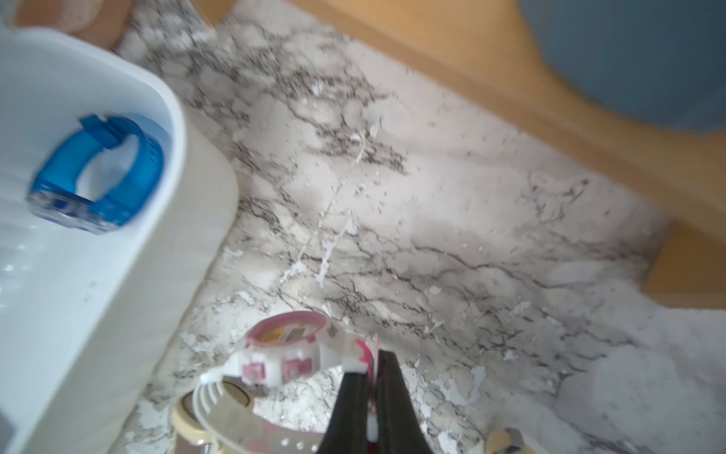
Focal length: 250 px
Relative to the camera, is the blue watch at pixel (98, 177) farther off than the spot at (629, 257)? Answer yes or no.
=> yes
hey which is further back, the spot at (427, 375) or the spot at (459, 176)
Reply in plain English.
=> Looking at the spot at (427, 375) and the spot at (459, 176), the one further back is the spot at (459, 176).
Which lies at a shorter distance from the camera: the spot at (366, 390) or the spot at (443, 330)? Reply in plain English.
=> Between the spot at (366, 390) and the spot at (443, 330), the one that comes first in depth is the spot at (366, 390).
